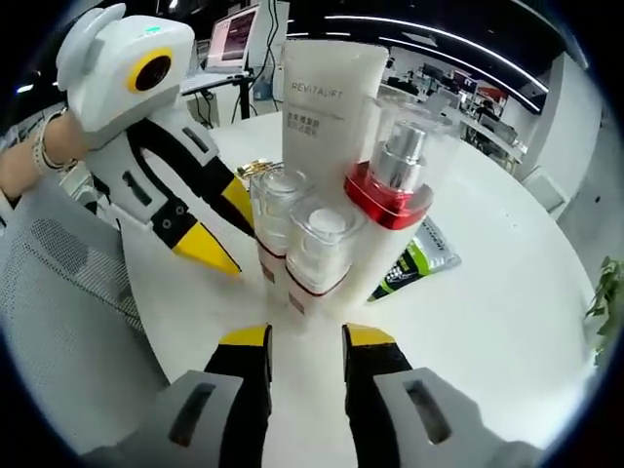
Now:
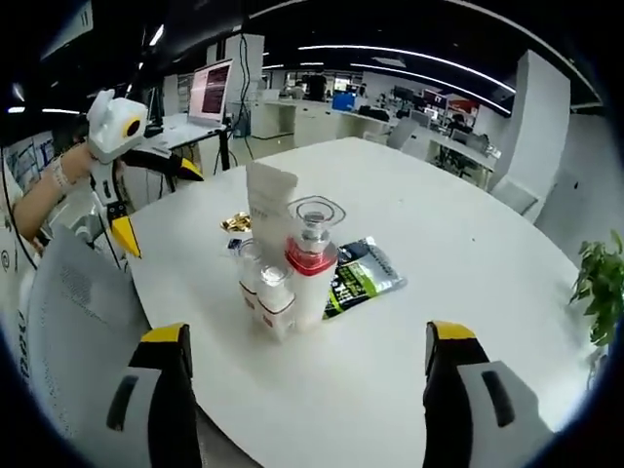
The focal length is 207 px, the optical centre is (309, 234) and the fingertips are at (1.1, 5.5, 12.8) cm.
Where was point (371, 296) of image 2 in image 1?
[422, 274]
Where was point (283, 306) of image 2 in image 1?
[330, 284]
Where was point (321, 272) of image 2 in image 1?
[411, 224]
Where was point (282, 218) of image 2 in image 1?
[347, 127]
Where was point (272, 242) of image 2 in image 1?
[320, 171]
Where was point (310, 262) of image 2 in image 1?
[398, 203]
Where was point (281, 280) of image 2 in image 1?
[341, 235]
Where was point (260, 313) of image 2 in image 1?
[286, 290]
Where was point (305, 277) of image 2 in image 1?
[385, 231]
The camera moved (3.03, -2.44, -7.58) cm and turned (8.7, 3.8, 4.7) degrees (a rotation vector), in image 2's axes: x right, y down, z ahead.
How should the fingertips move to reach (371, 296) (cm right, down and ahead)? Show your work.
Match in image 1: (422, 274)
Lens distortion: too large to triangulate
Depth by eye ≈ 28.1 cm
Right of the camera ≈ 9.0 cm
Down from the camera ≈ 9.0 cm
From the fingertips = (right, down, depth) − fingertips = (9.0, 9.0, 28.1) − (1.1, 5.5, 12.8) = (7.9, 3.5, 15.3) cm
Would closing now pinch that exact spot? no
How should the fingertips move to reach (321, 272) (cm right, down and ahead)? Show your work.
Match in image 1: (411, 224)
Lens distortion: small
Without the rotation = (411, 224) rotated by (-8.7, -3.8, -4.7) degrees = (395, 248)
Disparity in x = 395 − 321 = 74 px
Pixels from centre = 395 − 309 = 86 px
Depth = (focal length × move right − pixels from centre × move ahead) / disparity = (207 × 3.03 − 86 × (-7.58)) / 74 = (627.21 − (-651.88)) / 74 = 1279.09 / 74 = 17.3 cm
Right of the camera = (x − centre x) × depth / focal length = (321 − 309) × 17.3 / 207 = 1.0 cm
Down from the camera = (y − centre y) × depth / focal length = (272 − 234) × 17.3 / 207 = 3.2 cm
From the fingertips = (right, down, depth) − fingertips = (1.0, 3.2, 17.3) − (1.1, 5.5, 12.8) = (-0.1, -2.3, 4.5) cm
Would closing now pinch that exact spot? no
